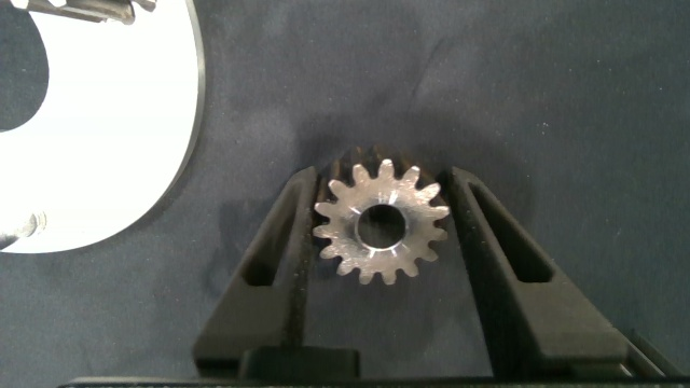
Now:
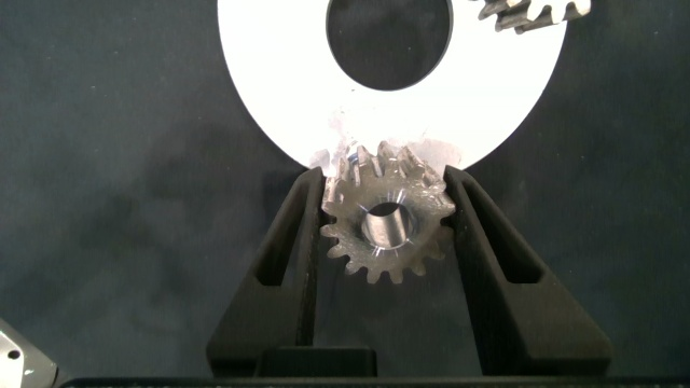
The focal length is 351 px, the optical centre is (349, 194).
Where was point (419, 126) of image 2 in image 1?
[71, 167]
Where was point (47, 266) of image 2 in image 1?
out of view
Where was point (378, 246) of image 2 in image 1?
moved
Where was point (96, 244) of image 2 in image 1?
out of view
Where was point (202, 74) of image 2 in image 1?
out of view
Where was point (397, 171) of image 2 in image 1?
moved
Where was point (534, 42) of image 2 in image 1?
[153, 31]
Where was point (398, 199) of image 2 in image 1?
moved
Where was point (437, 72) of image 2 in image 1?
[56, 96]
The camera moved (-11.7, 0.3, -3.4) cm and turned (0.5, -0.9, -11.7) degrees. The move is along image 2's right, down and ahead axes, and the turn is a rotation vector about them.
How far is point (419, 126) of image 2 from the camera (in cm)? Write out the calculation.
Match in image 1: (71, 167)
Lens distortion: small
Corrected for the turn = (71, 167) rotated by (-0.5, 0.9, 11.7) degrees = (91, 116)
Parallax in x = 91 - 419 = -328 px
Pixels from centre = 91 - 349 = -258 px
Depth = (focal length * move right - pixels from centre * move ahead) / parallax = (351 * (-11.7) - (-258) * (-3.4)) / (-328) = (-4106.7 - 877.2) / (-328) = -4983.9 / (-328) = 15.2 cm
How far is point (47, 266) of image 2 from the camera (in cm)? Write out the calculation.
Match in image 1: out of view, so can't triangulate
Estimated depth ≈ 19.8 cm
